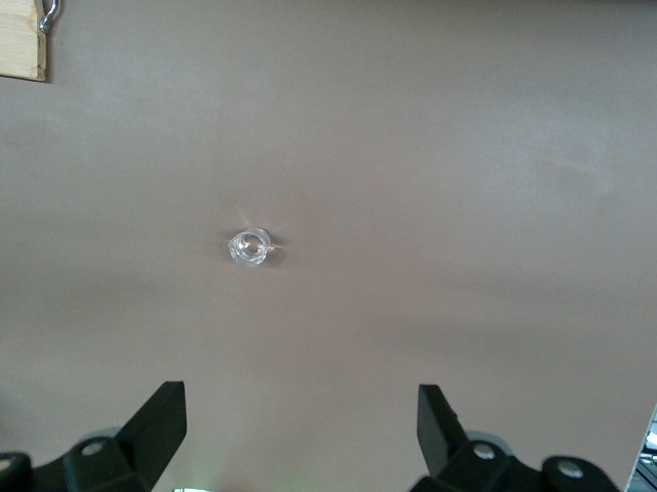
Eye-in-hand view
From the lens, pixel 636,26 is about 0.53 m away.
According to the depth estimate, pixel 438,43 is 0.54 m from the camera.
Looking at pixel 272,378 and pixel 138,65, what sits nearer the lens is pixel 138,65.
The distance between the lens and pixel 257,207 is 0.58 m.
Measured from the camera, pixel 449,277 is 0.60 m away.
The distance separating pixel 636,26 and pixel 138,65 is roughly 0.68 m.
